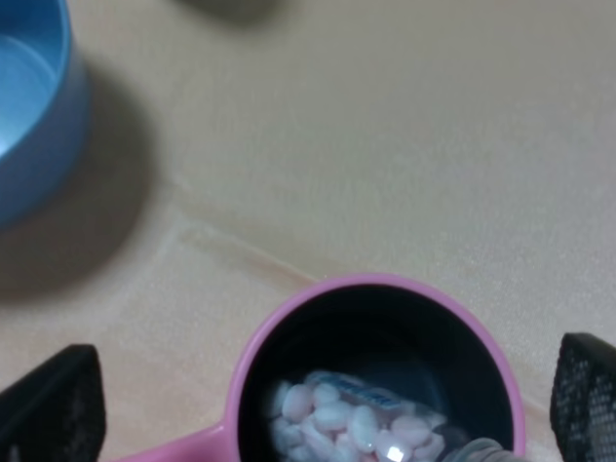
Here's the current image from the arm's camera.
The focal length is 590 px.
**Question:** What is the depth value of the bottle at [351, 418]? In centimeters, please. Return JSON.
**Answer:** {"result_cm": 16.8}

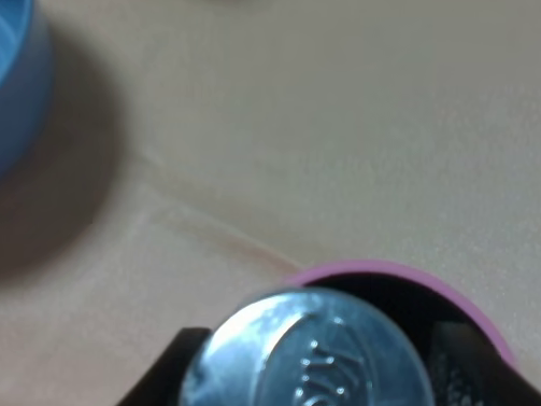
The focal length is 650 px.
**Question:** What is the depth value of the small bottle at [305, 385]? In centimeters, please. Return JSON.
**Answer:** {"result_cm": 9.5}

